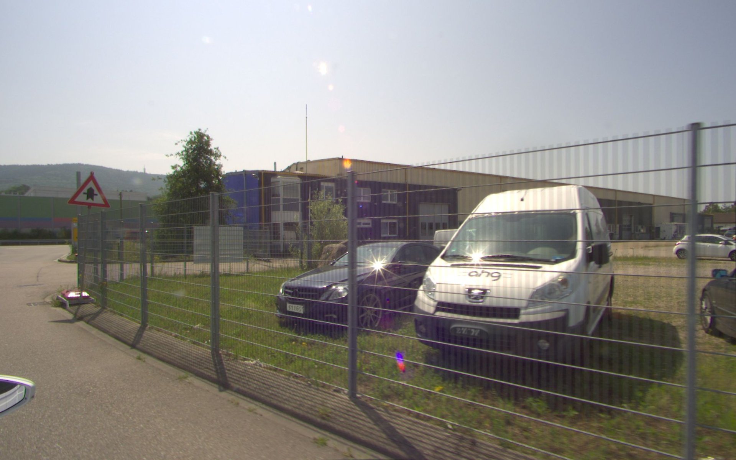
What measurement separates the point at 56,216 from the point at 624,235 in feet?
305

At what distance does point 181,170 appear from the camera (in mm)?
30233

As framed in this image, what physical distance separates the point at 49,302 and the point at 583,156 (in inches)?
453

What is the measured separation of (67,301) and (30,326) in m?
2.21

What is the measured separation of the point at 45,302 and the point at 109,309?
102 inches

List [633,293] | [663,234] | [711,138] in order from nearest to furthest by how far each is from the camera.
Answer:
[711,138] < [633,293] < [663,234]

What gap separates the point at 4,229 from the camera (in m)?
54.4

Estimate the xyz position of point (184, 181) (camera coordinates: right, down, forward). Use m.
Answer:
(-14.41, -4.21, 29.50)

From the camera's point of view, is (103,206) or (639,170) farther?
(103,206)

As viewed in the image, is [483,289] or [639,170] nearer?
[639,170]

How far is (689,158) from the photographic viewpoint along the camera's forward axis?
2.03 m

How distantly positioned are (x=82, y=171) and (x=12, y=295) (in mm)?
61782

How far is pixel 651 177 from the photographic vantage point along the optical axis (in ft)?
7.21

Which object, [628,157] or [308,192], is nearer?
[628,157]

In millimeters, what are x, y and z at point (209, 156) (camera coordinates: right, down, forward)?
(-13232, -6440, 31400)

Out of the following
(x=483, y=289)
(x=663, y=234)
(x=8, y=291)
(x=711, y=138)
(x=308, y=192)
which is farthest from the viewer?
(x=663, y=234)

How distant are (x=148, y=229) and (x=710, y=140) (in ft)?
23.7

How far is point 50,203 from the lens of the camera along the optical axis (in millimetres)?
57258

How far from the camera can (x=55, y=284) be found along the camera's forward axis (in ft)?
40.8

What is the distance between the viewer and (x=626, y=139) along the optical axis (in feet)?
7.42

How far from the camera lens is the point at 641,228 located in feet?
225

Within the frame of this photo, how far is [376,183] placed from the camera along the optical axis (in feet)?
120

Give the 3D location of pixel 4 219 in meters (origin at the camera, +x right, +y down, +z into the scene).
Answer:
(-52.72, -2.41, 54.51)
